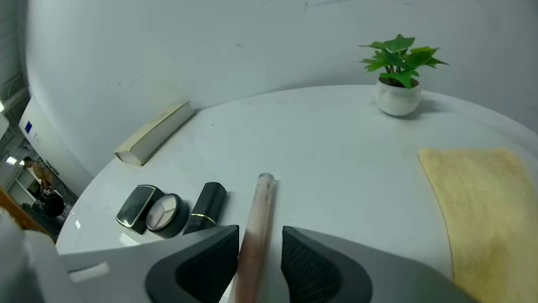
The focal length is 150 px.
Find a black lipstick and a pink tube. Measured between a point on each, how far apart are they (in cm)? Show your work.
Black lipstick: pixel (206, 206), depth: about 12.9 cm
Pink tube: pixel (261, 200), depth: about 13.0 cm
Gap in the image plane: about 5.0 cm
Depth gap = 13.0 - 12.9 = 0.1 cm
Distance = sqrt(gap in the image plane^2 + depth gap^2) = sqrt(5.0^2 + 0.1^2) = 5.0 cm
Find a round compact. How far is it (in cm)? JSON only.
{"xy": [167, 214], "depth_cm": 14.1}
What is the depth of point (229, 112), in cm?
33.8
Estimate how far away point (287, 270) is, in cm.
9.6
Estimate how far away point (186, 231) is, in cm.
11.4
